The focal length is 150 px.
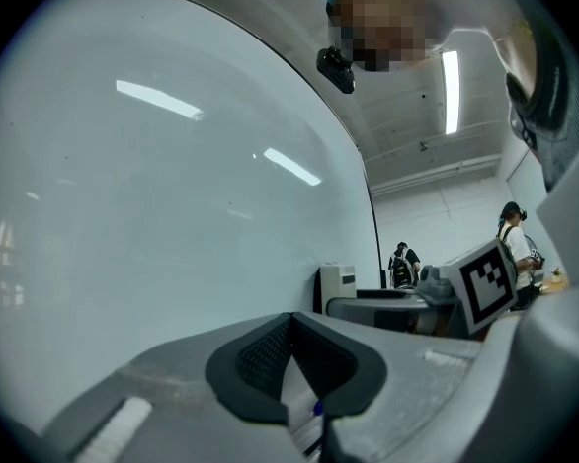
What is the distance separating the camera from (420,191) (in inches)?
97.16

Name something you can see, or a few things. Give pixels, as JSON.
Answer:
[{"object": "whiteboard", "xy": [144, 197]}, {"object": "white cabinet", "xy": [336, 282]}]

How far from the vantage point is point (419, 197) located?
247.2 cm

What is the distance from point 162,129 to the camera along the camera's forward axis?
9.2 centimetres

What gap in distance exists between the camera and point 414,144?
1.973m

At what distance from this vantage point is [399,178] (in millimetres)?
2524

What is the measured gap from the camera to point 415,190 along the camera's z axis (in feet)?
8.325
